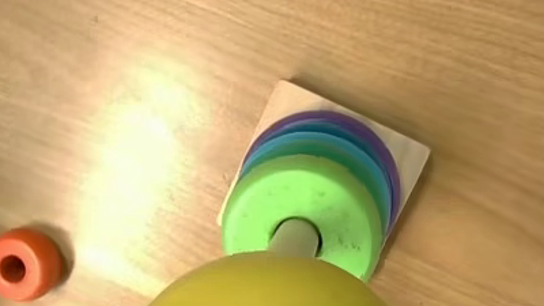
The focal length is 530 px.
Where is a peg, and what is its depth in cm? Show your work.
Position in the image: (293, 240)
Opposite edges: (272, 236), (320, 238)
Size in the image = √((320 - 272)² + (238 - 236)²) = 48 px
Physical size ≈ 1.5 cm
Depth = focal length · physical size / size in the image = 530 · 1.5 / 48 = 16.6 cm
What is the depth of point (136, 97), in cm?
30.0
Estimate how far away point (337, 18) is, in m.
0.28
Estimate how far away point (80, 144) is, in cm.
30.9
